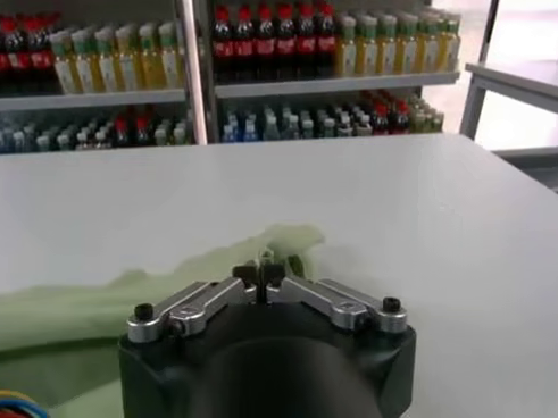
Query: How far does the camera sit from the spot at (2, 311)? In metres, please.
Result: 0.266
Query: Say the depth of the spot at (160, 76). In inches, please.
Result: 52.0
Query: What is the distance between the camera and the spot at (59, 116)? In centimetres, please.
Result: 157.6
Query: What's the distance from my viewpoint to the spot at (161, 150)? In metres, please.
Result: 0.564
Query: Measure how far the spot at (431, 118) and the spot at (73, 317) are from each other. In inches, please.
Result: 58.5
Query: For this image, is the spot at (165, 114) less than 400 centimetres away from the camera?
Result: Yes
